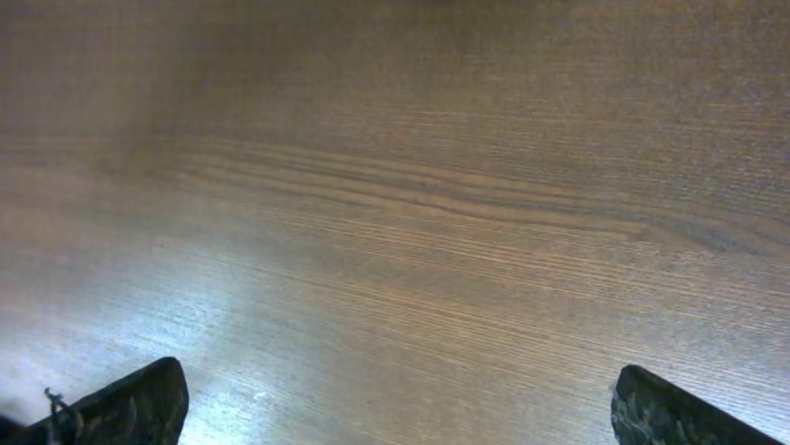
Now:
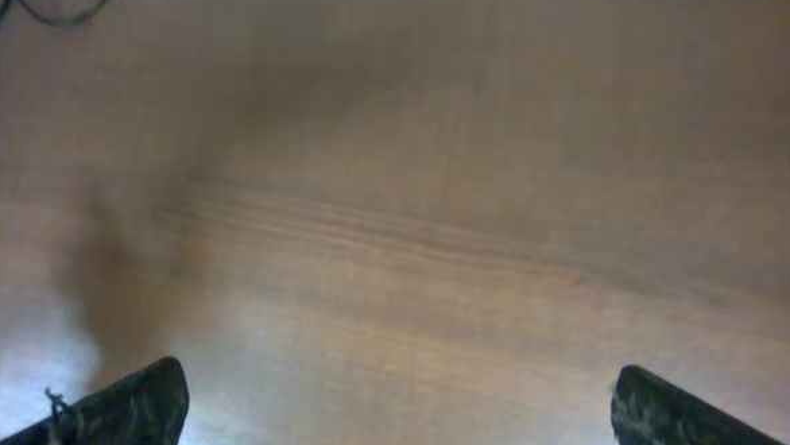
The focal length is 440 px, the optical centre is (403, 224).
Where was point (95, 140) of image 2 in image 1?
[91, 95]
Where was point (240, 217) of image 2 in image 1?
[245, 173]
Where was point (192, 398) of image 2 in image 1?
[217, 363]
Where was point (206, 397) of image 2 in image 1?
[231, 362]
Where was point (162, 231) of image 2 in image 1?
[169, 191]
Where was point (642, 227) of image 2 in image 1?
[728, 166]
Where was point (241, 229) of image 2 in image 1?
[247, 186]
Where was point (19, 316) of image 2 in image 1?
[53, 280]
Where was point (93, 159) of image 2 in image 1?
[93, 116]
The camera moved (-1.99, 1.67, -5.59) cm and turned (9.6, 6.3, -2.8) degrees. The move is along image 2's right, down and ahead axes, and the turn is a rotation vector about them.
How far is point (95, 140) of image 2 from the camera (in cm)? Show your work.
Match in image 1: (91, 95)
Lens distortion: small
Corrected for the turn = (91, 95) rotated by (-9.6, -6.3, 2.8) degrees = (32, 148)
Parallax in x = 32 - 95 = -63 px
Pixels from centre = 32 - 403 = -371 px
Depth = (focal length × move right - pixels from centre × move ahead) / parallax = (440 × (-1.99) - (-371) × (-5.59)) / (-63) = (-875.6 - 2073.89) / (-63) = -2949.49 / (-63) = 46.8 cm
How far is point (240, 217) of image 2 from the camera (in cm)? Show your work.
Match in image 1: (245, 173)
Lens distortion: small
Corrected for the turn = (245, 173) rotated by (-9.6, -6.3, 2.8) degrees = (190, 237)
Parallax in x = 190 - 240 = -50 px
Pixels from centre = 190 - 403 = -213 px
Depth = (focal length × move right - pixels from centre × move ahead) / parallax = (440 × (-1.99) - (-213) × (-5.59)) / (-50) = (-875.6 - 1190.67) / (-50) = -2066.27 / (-50) = 41.3 cm
